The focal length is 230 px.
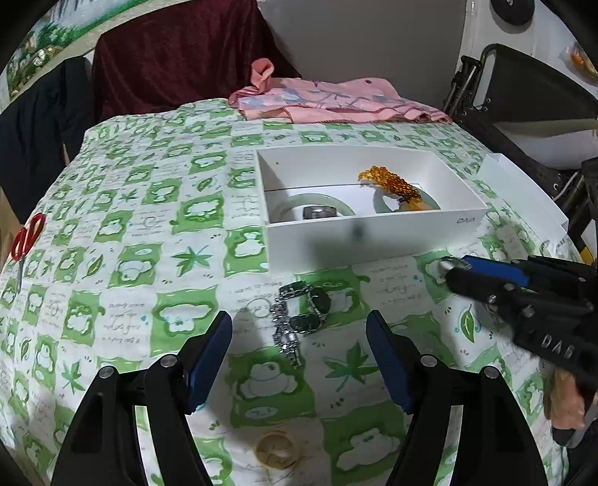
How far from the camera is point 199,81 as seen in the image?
0.402m

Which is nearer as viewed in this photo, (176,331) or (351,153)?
(176,331)

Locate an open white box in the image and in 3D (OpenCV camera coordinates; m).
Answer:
[371,239], at (0.046, -0.002, 0.142)

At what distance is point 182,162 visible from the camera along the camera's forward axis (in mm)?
246

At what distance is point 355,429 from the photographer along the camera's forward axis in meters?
0.087

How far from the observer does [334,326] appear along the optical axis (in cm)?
12.8

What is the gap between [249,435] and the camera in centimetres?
8.3

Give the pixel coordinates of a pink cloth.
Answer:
(329,100)

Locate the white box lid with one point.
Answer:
(527, 193)

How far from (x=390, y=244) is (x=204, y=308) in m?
0.127

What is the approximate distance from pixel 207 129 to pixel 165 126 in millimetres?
110

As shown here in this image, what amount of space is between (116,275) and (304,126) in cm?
31.0

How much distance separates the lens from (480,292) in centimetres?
10.8

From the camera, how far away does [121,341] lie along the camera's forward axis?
4.17 inches

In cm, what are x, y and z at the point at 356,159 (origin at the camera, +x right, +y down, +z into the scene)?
(5.2, -7.7, 20.1)

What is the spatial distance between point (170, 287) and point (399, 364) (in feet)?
0.455

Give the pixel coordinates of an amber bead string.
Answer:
[390,182]

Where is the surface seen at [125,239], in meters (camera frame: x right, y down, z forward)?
(-0.150, -0.005, 0.162)

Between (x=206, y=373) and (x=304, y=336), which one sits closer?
(x=206, y=373)

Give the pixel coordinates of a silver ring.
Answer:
(447,265)

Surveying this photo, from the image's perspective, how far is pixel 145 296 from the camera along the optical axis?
0.129 m

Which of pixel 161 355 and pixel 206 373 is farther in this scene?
pixel 161 355
